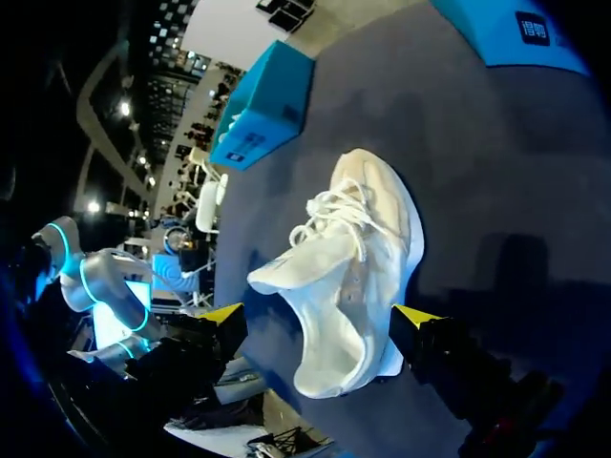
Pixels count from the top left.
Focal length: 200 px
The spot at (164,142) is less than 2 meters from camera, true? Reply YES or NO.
NO
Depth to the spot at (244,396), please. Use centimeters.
111.2 centimeters
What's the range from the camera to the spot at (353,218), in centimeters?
17.5 centimeters
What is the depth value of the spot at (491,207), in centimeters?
14.9 centimeters
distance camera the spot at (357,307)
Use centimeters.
14.5 centimeters
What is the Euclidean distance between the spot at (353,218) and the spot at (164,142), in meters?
7.666 meters
